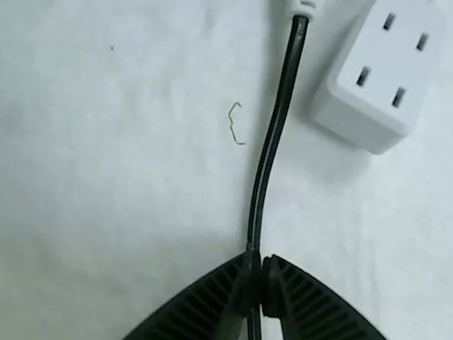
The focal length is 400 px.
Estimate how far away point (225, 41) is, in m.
0.134
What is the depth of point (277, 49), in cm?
13.7
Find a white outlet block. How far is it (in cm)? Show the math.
Location: (380, 73)
Opposite edges: (342, 46), (428, 90)
Size in the image = sqrt((428 - 342)^2 + (90 - 46)^2) = 97 px
True size: about 2.8 cm
Depth = focal length * true size / size in the image = 400 * 2.8 / 97 = 11.5 cm
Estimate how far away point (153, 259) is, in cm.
12.9
